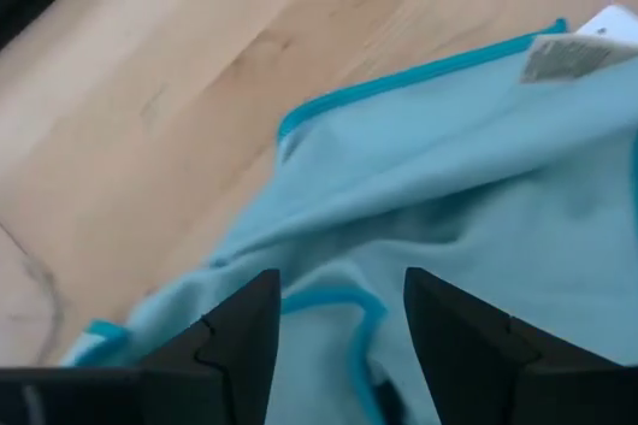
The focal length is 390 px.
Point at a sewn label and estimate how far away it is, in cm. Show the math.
Position in the image: (566, 55)
Opposite edges: (582, 35), (585, 74)
Size in pixels = sqrt((585 - 582)**2 + (74 - 35)**2) = 39 px
Real size ~ 1.4 cm
Distance = focal length * real size / size in pixels = 390 * 1.4 / 39 = 14.0 cm
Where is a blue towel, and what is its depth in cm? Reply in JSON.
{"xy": [465, 173], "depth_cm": 13.8}
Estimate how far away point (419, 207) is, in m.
0.156
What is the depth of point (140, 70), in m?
0.202
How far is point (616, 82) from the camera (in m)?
0.135
